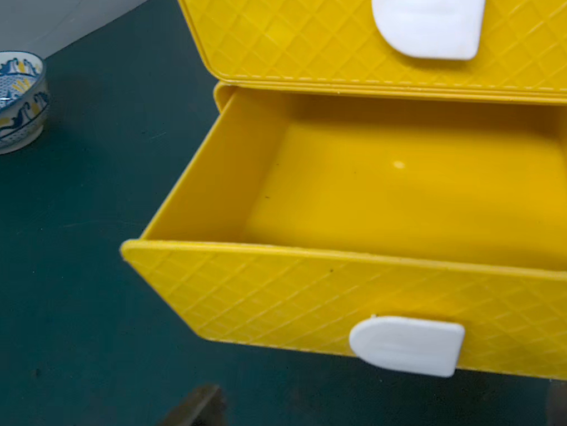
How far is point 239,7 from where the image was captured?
146mm

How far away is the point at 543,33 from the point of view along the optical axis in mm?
116

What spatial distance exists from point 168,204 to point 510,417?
8.33 inches

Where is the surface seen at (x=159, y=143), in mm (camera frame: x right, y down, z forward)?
(-121, -68, 428)

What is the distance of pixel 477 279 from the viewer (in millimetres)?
102

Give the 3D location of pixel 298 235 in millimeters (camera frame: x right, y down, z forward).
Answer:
(10, 11, 202)

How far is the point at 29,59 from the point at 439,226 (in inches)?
18.10

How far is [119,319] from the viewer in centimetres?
29.9

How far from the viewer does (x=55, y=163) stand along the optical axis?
0.431 meters

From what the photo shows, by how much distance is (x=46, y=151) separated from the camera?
44.6 cm

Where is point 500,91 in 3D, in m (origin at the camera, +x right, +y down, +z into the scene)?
(0.087, -0.046, 0.134)

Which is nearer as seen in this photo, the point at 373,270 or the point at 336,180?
the point at 373,270

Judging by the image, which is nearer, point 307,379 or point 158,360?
point 307,379

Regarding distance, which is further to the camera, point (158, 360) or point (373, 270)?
point (158, 360)

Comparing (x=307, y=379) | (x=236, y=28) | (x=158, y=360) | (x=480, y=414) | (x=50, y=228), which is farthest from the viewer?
(x=50, y=228)

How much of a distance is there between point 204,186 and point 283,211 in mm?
50

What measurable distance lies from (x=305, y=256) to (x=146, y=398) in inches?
7.51

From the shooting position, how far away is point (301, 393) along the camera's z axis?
23.7 centimetres

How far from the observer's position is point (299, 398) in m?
0.235

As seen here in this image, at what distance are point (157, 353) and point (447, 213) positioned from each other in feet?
0.678

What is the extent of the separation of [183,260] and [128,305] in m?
0.191

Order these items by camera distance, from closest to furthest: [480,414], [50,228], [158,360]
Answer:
1. [480,414]
2. [158,360]
3. [50,228]

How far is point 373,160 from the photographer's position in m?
0.222
